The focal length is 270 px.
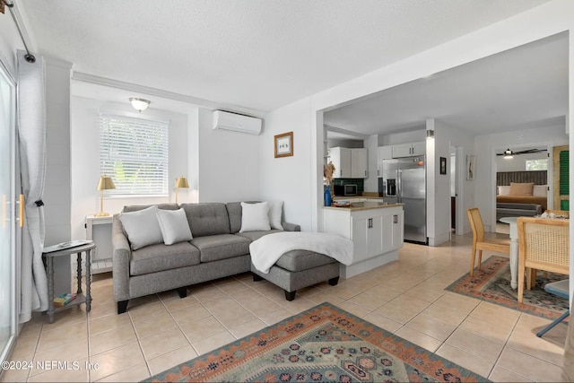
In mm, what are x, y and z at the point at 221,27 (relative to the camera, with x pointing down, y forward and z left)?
(-1322, 2148, 524)

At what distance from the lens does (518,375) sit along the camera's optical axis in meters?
1.61

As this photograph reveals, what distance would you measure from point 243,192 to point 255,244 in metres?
1.64

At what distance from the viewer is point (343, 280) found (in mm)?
3256

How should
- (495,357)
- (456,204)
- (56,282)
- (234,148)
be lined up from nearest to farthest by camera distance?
1. (495,357)
2. (56,282)
3. (234,148)
4. (456,204)

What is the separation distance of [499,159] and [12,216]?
12.4 meters

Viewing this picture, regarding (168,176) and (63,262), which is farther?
(168,176)

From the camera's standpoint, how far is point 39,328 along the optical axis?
2.17m

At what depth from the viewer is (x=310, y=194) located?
12.6ft

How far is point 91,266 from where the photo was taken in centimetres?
333

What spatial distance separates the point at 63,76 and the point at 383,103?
4.04 m

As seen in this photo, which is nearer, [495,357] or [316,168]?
[495,357]

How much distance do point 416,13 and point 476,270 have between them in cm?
326

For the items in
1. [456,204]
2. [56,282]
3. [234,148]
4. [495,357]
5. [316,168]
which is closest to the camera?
[495,357]

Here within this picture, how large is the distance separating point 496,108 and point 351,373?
15.7ft

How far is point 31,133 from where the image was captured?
2133 millimetres

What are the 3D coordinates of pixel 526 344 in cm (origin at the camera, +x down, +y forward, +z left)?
(110, 192, -173)

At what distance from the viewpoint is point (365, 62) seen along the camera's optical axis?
2.77m

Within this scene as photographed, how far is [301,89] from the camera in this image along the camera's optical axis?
140 inches

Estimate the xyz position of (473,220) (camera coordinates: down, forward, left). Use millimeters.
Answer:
(368, 3418, -2396)

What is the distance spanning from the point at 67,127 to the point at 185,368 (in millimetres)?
2592

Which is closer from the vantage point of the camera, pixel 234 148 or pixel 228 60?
pixel 228 60

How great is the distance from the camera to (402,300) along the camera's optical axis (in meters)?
2.66
